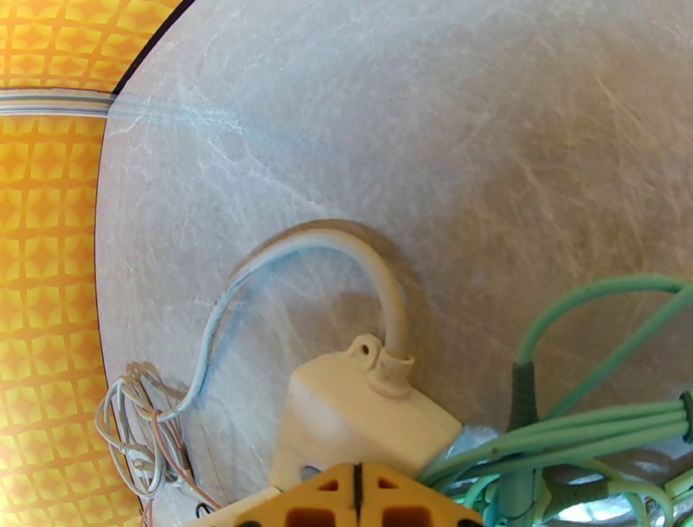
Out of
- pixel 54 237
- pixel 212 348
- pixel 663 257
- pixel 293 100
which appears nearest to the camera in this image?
pixel 663 257

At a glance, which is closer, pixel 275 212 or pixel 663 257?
pixel 663 257

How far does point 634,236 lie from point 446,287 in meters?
0.060

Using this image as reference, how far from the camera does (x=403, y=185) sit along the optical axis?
11.3cm

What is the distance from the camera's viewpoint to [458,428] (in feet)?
0.326

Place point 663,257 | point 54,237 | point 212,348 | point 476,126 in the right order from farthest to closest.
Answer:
1. point 54,237
2. point 212,348
3. point 476,126
4. point 663,257

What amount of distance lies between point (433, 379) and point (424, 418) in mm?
21

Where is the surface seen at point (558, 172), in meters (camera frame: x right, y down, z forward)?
(0.055, -0.031, 0.086)

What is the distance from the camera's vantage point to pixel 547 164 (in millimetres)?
88

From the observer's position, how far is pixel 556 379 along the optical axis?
3.58 inches

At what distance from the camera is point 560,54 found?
79 mm

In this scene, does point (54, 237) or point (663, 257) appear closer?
point (663, 257)

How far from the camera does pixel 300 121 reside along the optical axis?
137mm

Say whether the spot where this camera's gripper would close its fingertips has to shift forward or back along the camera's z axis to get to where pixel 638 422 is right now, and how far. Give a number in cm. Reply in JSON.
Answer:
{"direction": "back", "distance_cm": 3.4}

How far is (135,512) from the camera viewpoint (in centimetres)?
46.4

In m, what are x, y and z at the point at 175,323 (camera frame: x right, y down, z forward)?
(-0.124, 0.027, 0.221)

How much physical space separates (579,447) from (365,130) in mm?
115

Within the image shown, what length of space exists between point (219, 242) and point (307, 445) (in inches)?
4.66

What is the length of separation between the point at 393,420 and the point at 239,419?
0.126 meters

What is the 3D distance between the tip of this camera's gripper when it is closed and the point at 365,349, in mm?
35

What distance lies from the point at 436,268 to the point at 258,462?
15.1cm

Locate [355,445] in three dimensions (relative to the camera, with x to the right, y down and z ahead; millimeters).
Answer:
(-1, 42, 90)

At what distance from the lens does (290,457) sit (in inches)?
4.23

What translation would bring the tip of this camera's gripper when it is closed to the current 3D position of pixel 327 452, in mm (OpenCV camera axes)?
(-12, -1, 6)

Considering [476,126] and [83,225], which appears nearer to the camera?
[476,126]

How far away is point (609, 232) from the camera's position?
3.13 inches

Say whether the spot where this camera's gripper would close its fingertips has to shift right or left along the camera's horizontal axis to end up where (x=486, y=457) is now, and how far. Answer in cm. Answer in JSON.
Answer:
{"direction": "right", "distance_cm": 2.6}
